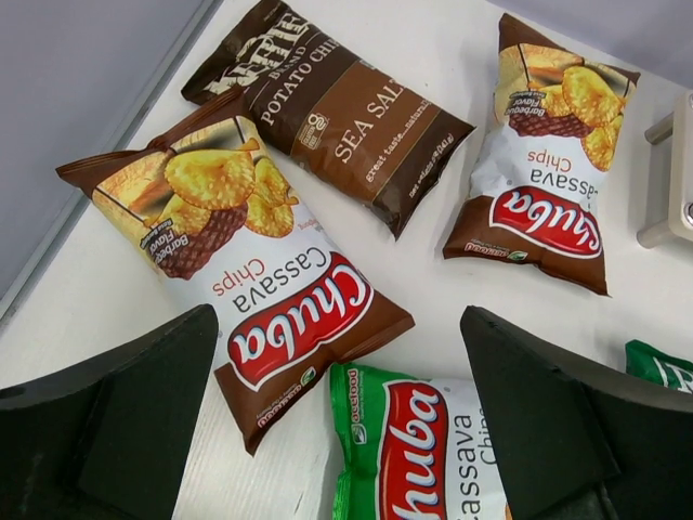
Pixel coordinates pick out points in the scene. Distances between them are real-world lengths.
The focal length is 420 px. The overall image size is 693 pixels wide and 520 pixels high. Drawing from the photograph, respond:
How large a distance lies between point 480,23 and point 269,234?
0.456 meters

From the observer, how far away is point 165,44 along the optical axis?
1.590 feet

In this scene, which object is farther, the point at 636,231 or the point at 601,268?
the point at 636,231

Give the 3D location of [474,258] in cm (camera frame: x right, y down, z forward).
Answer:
(13.6, -0.6, 45.2)

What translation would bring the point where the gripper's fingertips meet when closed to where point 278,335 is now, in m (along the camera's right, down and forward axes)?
(-0.052, 0.036, 0.179)

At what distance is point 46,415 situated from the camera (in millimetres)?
65

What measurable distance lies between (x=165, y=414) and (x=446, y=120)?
0.415 metres

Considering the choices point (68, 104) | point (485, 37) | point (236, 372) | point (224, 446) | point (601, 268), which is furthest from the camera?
point (485, 37)

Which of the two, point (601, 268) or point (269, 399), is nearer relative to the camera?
point (269, 399)

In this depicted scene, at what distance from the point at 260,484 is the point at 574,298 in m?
0.370

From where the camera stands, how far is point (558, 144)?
0.412 metres

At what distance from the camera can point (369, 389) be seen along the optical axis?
0.350 m

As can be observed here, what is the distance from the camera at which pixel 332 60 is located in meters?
0.435

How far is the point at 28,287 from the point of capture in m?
0.373

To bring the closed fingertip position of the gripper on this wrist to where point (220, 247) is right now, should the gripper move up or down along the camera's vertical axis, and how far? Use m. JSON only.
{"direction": "up", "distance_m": 0.032}

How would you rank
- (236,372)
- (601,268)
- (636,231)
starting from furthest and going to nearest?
(636,231), (601,268), (236,372)

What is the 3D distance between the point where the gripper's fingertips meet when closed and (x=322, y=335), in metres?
0.196

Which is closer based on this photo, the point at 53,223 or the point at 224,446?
the point at 224,446

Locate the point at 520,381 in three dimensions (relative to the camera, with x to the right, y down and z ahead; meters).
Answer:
(0.043, 0.029, 0.105)

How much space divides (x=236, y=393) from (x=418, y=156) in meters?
0.274

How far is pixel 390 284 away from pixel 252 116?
0.714 feet

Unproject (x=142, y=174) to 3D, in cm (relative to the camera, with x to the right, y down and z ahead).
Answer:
(-16.4, -7.1, 33.4)

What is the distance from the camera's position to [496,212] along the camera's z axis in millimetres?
417

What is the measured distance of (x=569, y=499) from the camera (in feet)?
0.271

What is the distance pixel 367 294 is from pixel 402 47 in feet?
1.146

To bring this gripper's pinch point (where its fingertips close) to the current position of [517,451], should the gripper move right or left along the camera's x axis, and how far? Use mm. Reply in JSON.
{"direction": "right", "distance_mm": 45}

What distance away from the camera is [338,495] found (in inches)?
13.00
